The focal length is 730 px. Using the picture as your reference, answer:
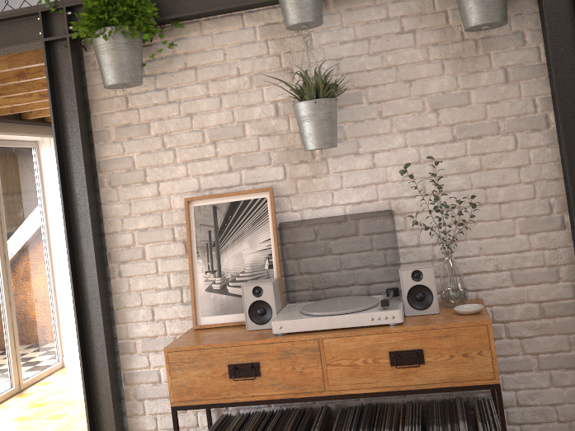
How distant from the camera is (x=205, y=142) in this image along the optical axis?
3333mm

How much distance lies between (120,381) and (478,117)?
203 centimetres

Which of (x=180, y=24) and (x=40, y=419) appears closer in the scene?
(x=180, y=24)

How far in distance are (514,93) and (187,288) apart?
1.68 metres

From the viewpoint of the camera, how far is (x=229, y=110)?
330cm

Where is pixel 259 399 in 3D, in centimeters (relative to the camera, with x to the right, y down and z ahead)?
(-11, 71, 289)

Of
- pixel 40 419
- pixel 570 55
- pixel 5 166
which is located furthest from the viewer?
pixel 5 166

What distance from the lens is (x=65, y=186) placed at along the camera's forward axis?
341 cm

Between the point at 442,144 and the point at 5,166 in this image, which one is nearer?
the point at 442,144

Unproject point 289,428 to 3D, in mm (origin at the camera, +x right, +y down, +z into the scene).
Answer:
(6, 854, 3030)

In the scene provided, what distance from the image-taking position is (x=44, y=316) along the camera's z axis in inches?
279

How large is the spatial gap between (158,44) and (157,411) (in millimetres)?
1700

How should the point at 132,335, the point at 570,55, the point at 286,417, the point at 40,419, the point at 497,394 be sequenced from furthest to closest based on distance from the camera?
the point at 40,419, the point at 132,335, the point at 286,417, the point at 570,55, the point at 497,394

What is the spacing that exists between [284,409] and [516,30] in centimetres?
192

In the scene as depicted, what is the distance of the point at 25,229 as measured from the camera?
6897mm

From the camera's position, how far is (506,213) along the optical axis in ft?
10.2

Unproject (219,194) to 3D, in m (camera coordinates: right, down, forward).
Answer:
(-0.30, -0.09, 3.28)

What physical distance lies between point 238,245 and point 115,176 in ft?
2.27

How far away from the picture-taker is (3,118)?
6077 mm

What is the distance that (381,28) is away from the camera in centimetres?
314

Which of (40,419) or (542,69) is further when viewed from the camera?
(40,419)

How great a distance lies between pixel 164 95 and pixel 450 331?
64.6 inches

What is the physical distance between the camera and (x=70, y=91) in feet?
11.1
